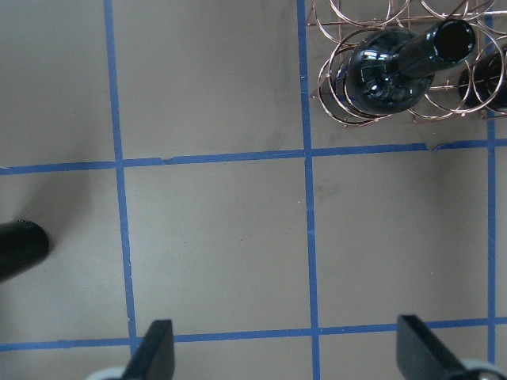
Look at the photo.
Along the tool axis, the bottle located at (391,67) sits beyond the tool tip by 14cm.
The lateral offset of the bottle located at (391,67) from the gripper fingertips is 9cm right.
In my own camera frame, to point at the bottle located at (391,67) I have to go up.
